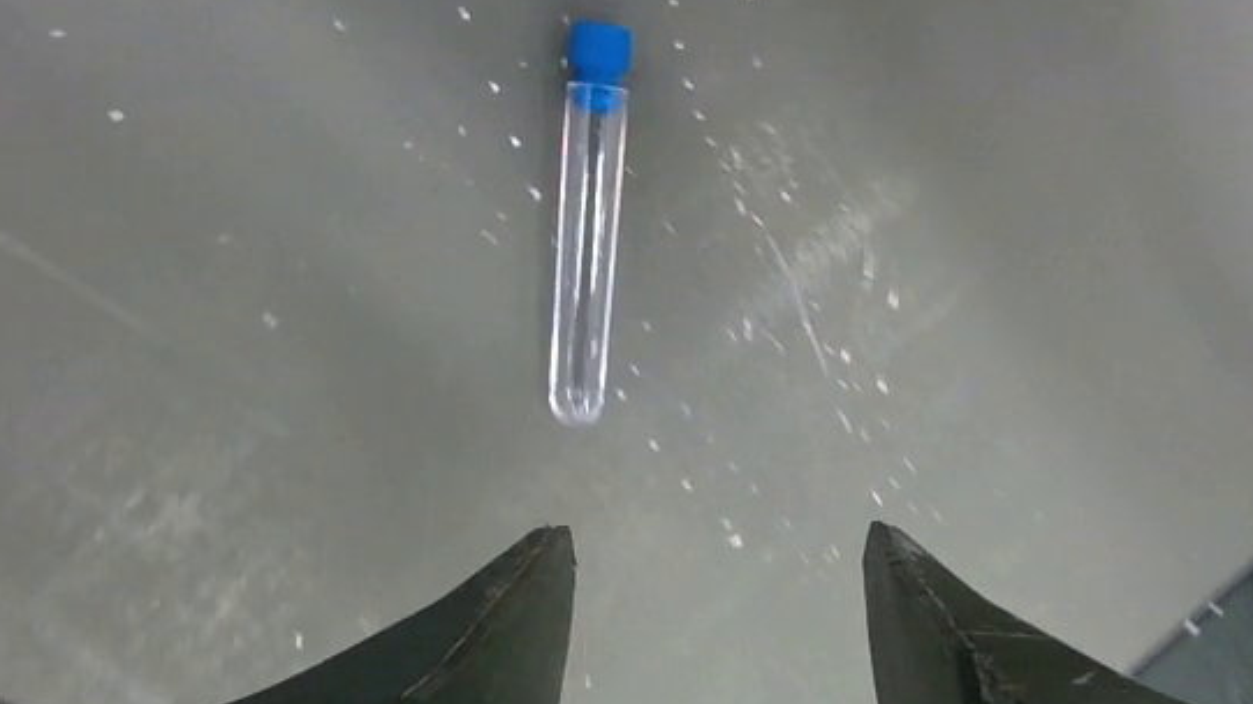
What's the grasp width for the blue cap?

1.3 centimetres.

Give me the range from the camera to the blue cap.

18.7 centimetres.

